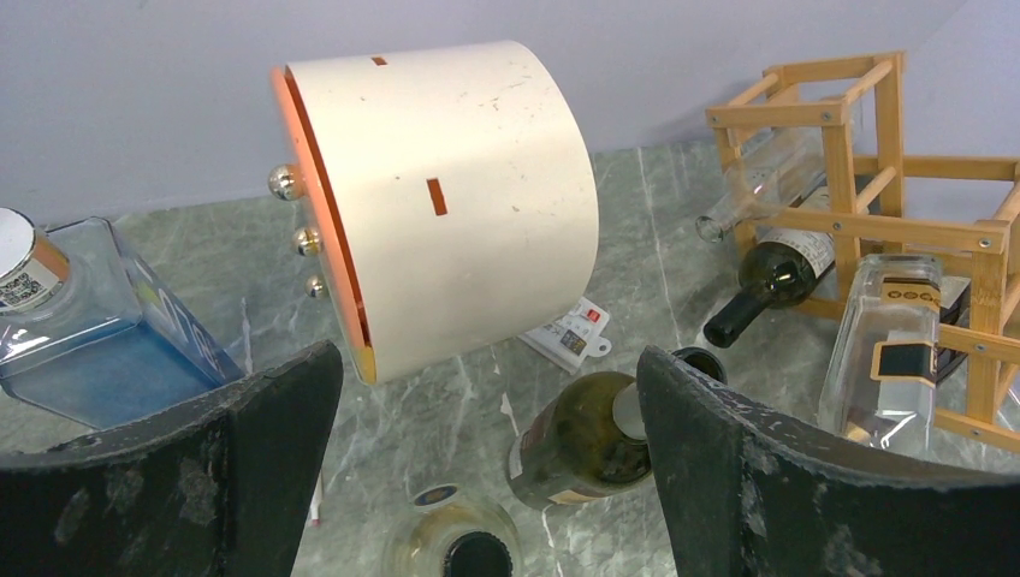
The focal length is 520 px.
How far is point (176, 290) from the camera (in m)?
0.494
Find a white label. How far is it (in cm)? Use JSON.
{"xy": [812, 243], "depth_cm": 50.8}
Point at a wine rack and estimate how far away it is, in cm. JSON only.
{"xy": [976, 247], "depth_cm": 39.7}
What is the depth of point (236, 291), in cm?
50.4
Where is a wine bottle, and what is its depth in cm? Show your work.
Location: (784, 265)
Endpoints: (741, 262), (788, 305)
Apparent size = √((788 − 741)² + (305 − 262)²) = 64 px
Actual size ≈ 6.2 cm
Depth = focal length × actual size / apparent size = 520 × 6.2 / 64 = 50.4 cm
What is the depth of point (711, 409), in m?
0.096
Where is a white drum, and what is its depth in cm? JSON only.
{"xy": [440, 180], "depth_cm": 30.5}
